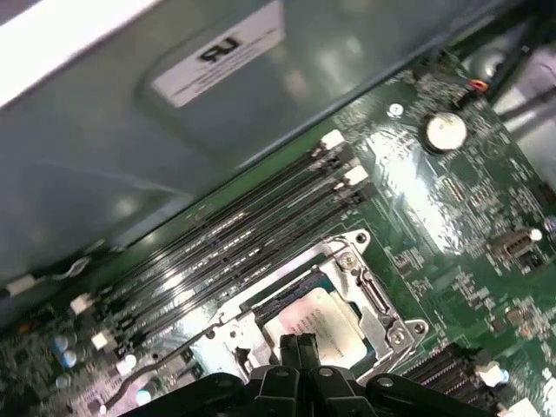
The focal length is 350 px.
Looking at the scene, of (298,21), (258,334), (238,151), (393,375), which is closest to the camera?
(298,21)

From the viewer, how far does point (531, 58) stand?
0.200 m

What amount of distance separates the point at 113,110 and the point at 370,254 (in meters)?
0.147

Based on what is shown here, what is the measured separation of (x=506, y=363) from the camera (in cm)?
17.9

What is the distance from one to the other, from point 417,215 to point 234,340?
118mm

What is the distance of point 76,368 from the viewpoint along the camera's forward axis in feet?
0.614

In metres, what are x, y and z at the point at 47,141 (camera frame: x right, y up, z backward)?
(-0.045, 0.014, -0.067)

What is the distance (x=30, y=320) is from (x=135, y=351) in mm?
62

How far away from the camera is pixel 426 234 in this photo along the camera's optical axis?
182 mm

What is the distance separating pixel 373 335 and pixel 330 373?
73mm

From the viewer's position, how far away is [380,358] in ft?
0.576

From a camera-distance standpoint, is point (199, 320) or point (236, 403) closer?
point (236, 403)

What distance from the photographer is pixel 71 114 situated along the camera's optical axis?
6.3cm

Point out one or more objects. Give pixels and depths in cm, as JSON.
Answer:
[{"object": "cpu", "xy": [323, 314], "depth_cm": 17.5}]

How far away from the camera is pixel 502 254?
18.0 centimetres

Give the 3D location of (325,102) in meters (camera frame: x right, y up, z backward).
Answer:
(0.023, 0.053, -0.165)

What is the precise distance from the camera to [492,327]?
0.589 ft

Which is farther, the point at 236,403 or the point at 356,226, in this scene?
the point at 356,226
